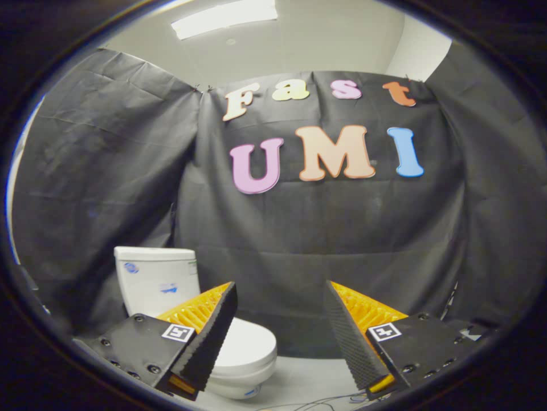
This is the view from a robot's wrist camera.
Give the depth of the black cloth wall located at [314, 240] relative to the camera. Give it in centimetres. 74.2 cm
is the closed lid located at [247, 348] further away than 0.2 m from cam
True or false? true
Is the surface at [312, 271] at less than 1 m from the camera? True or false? true
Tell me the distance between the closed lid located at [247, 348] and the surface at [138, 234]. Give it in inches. 31.1 in
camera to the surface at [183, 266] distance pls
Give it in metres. 0.663 m
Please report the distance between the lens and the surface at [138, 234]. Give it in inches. 30.2 in
